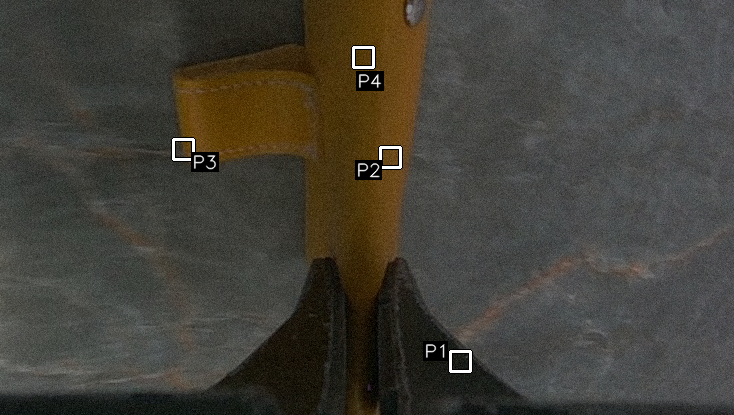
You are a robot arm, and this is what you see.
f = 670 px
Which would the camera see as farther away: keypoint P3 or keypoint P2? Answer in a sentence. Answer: The more distant is keypoint P3.
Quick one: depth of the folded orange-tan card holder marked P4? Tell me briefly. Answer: Depth: 10.3cm.
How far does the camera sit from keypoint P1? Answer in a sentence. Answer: It's about 8.9cm away.
